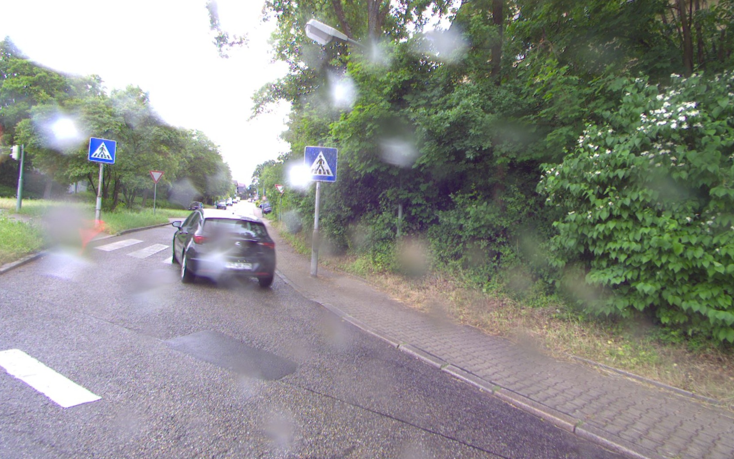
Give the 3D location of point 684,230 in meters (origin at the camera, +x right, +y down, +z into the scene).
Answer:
(3.92, 0.01, 5.37)

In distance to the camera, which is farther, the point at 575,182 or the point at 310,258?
the point at 310,258

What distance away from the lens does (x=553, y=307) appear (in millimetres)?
7246

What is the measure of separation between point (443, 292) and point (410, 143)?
10.5ft

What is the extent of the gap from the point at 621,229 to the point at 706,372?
1.87m

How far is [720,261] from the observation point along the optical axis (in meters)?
5.14

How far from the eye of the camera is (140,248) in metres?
12.9

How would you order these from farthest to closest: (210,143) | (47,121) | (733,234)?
(210,143) → (47,121) → (733,234)

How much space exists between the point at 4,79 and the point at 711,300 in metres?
52.8

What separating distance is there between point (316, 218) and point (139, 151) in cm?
994

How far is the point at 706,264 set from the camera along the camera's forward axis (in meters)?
5.08

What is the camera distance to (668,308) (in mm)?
5830

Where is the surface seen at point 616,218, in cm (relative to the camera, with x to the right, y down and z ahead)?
(350, -14, 610)

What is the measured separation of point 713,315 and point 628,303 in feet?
3.37

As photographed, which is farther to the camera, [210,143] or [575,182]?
[210,143]

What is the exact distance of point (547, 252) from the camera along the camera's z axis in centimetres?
726

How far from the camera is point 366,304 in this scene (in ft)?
26.4

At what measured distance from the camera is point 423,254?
1065cm

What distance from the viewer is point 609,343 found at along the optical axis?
6178 mm

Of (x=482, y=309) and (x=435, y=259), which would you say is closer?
(x=482, y=309)

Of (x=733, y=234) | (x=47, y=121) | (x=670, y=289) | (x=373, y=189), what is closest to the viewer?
(x=733, y=234)

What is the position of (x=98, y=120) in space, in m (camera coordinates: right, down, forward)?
(-10.80, -4.22, 17.52)

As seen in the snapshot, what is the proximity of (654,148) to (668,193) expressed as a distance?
0.57 m
